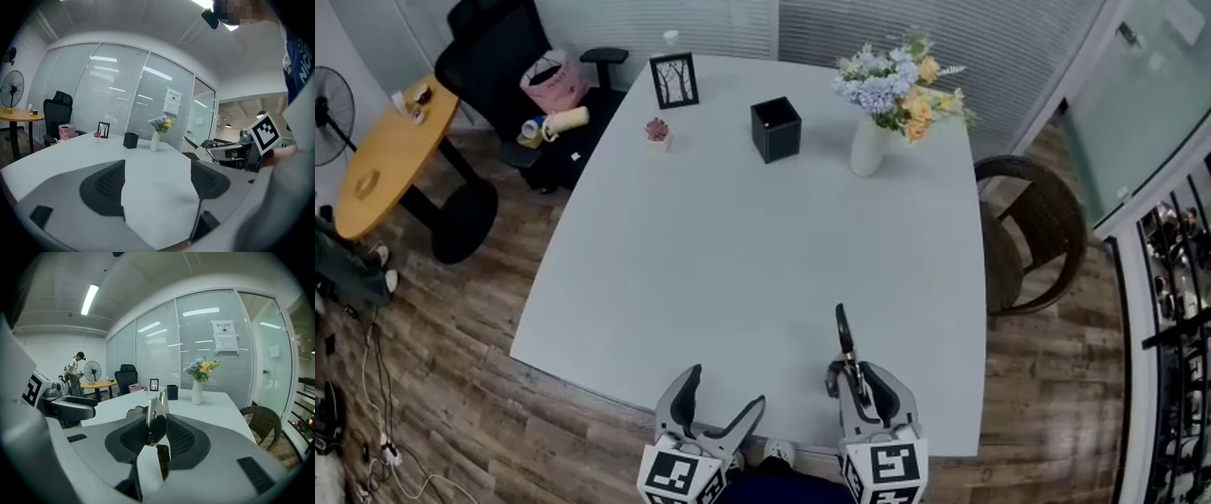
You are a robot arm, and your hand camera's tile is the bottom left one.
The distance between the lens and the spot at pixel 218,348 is 81 cm.
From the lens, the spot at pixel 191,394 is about 70 cm away.
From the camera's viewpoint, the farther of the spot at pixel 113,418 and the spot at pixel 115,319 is the spot at pixel 115,319.
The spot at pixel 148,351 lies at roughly 147 cm from the camera.
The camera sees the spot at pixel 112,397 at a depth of 183 cm.
